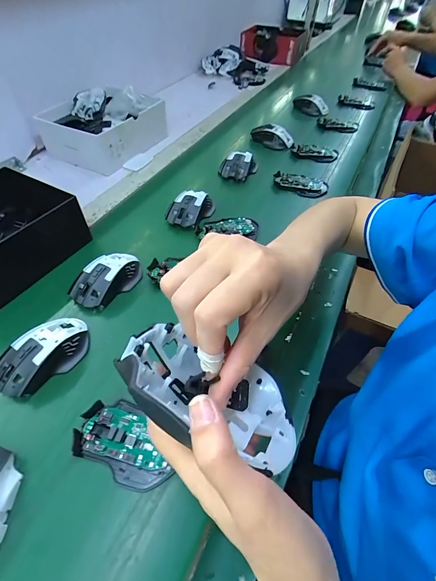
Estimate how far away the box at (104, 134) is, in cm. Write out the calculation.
Opposite edges: (34, 126), (167, 127)
Actual size ~ 32.5 cm
Apparent size = sqrt((167 - 34)**2 + (127 - 126)**2) = 133 px
Focal length ~ 300 px
Depth = focal length * actual size / apparent size = 300 * 32.5 / 133 = 73.3 cm
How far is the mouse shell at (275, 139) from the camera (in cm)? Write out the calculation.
Opposite edges: (251, 130), (294, 146)
Actual size ~ 11.6 cm
Apparent size = sqrt((294 - 251)**2 + (146 - 130)**2) = 46 px
Depth = focal length * actual size / apparent size = 300 * 11.6 / 46 = 75.7 cm
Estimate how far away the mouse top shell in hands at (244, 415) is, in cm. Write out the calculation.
Opposite edges: (114, 360), (294, 454)
Actual size ~ 12.4 cm
Apparent size = sqrt((294 - 114)**2 + (454 - 360)**2) = 203 px
Depth = focal length * actual size / apparent size = 300 * 12.4 / 203 = 18.3 cm
